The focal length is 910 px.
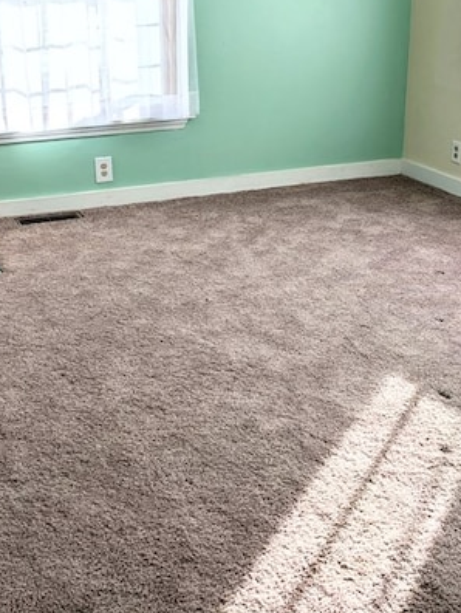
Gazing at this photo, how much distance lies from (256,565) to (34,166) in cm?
304

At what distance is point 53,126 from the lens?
4581 millimetres

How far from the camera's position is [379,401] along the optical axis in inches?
115

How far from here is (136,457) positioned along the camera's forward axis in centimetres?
262

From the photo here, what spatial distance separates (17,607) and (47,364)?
47.5 inches

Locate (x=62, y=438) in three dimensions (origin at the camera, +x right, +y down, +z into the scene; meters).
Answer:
(-0.50, 0.39, 2.71)

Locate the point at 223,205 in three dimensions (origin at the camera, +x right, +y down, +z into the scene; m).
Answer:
(-0.04, -0.56, 4.97)

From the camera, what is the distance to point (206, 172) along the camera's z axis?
5127mm

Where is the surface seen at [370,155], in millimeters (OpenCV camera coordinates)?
(856, -927, 5519)

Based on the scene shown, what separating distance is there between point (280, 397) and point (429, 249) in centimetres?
165

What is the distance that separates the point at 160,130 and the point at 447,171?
168 centimetres

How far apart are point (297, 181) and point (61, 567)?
3.56 meters

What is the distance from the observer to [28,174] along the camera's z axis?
4698 mm

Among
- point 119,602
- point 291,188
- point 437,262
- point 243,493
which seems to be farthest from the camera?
point 291,188

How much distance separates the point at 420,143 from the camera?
17.8ft

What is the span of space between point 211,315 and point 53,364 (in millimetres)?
698

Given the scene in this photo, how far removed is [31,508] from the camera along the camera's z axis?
2.40 metres

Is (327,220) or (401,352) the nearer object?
(401,352)

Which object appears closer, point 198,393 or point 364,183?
point 198,393

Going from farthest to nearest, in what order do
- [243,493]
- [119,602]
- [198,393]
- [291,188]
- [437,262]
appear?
[291,188], [437,262], [198,393], [243,493], [119,602]

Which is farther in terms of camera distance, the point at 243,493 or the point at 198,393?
the point at 198,393

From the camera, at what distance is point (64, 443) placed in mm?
2688

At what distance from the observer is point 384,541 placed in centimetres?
229
